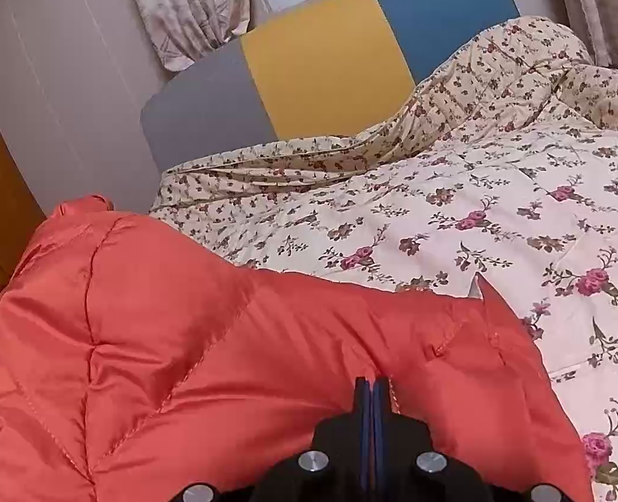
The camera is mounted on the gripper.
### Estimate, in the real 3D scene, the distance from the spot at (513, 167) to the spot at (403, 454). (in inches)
Estimated: 13.5 inches.

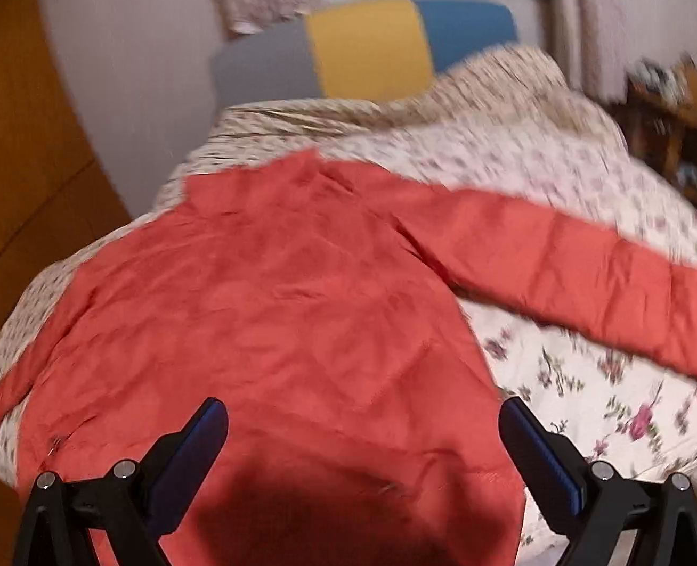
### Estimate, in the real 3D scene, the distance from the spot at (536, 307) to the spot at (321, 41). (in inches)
Estimated: 44.7 inches.

